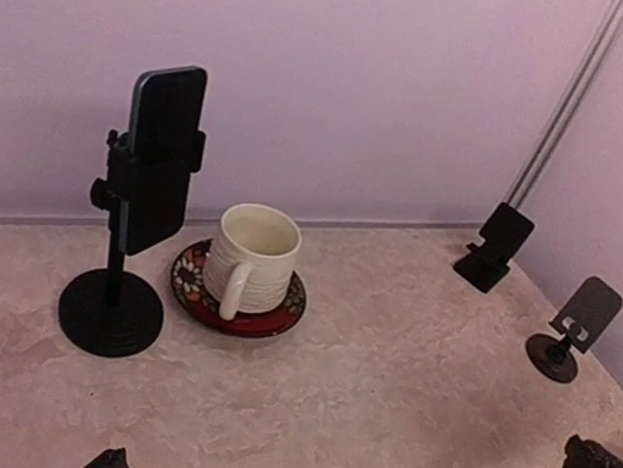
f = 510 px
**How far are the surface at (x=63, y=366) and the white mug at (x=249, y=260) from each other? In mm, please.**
Just about 214 millimeters.

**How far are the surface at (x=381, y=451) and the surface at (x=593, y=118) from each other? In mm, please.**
Just about 701 millimeters.

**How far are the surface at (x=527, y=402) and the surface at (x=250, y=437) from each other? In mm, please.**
Just about 371 millimeters.

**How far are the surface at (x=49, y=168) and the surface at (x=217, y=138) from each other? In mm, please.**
Just about 217 millimeters.

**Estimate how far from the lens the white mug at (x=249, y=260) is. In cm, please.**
That's 51.4 centimeters.

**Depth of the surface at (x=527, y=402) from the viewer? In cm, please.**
Depth: 59.6 centimeters.

